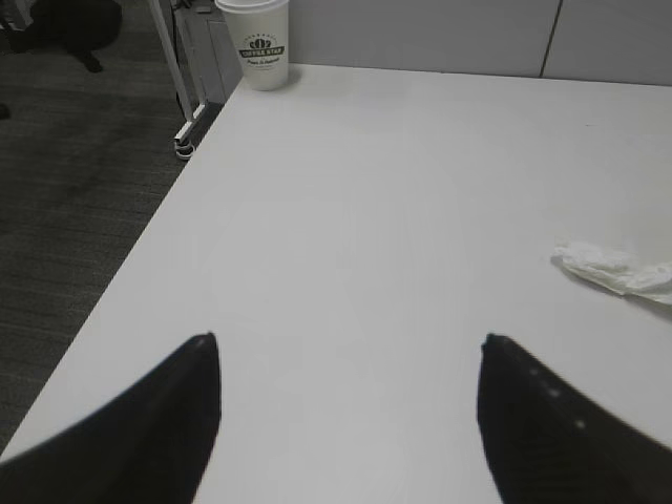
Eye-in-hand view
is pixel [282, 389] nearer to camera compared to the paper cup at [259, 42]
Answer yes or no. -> Yes
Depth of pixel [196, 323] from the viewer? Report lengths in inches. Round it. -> 16 inches
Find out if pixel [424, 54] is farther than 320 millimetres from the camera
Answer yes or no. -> Yes
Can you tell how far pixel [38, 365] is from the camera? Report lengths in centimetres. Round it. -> 118 centimetres
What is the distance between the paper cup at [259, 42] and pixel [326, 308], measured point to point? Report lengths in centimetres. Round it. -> 35 centimetres
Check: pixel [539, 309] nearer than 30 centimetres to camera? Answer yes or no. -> No
